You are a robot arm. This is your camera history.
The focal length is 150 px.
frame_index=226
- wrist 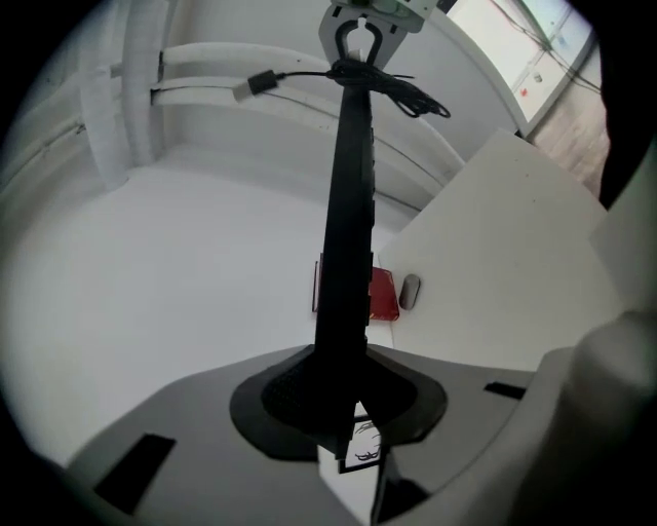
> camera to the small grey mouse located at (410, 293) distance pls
Roughly 16.7 inches.
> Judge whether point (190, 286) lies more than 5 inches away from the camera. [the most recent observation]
yep
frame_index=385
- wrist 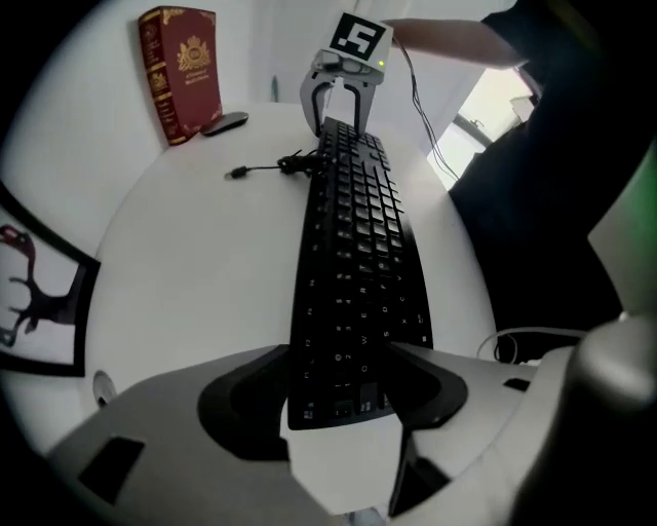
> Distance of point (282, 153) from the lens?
It's 7.8 inches away.
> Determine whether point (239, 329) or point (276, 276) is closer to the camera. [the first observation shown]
That's point (239, 329).
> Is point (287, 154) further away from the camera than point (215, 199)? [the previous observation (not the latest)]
yep
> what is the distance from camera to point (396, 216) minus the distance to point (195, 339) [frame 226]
The gap is 24.6 inches.
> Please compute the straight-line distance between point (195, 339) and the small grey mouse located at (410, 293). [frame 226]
Looks like 22.3 inches.
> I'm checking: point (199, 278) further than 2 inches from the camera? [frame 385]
yep
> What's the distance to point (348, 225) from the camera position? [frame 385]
Point (348, 225) sits about 4.9 inches away.
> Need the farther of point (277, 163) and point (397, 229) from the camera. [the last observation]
Point (277, 163) lies farther out.
